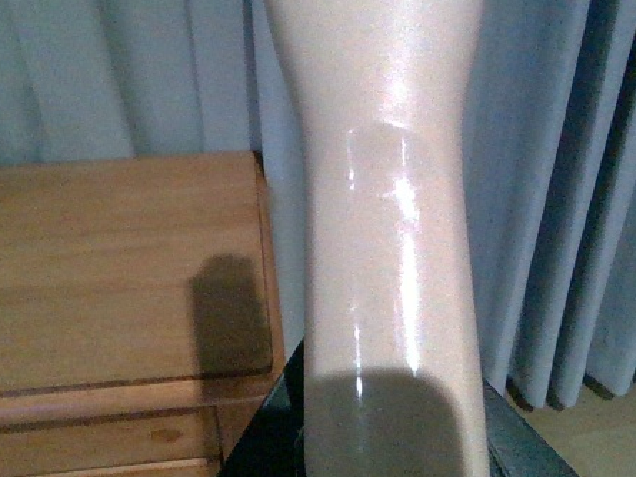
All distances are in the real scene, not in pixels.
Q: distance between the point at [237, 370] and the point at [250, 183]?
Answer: about 29.6 cm
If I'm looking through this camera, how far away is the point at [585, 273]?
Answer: about 84.8 cm
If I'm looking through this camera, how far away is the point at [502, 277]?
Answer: about 83.6 cm
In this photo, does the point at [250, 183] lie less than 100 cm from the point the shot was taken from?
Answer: yep
